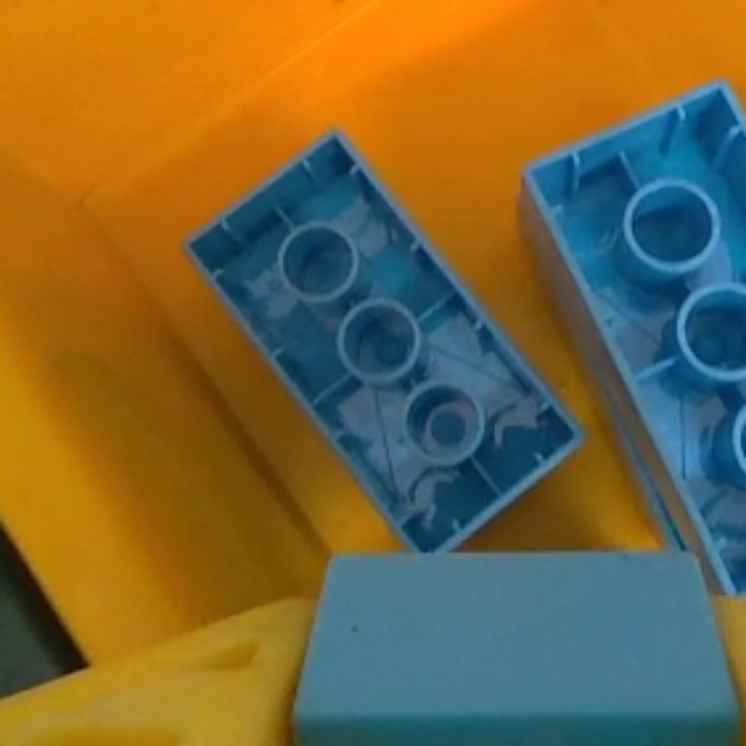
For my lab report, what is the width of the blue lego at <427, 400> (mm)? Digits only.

30

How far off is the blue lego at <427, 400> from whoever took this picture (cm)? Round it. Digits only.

16

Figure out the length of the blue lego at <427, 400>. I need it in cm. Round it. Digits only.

6

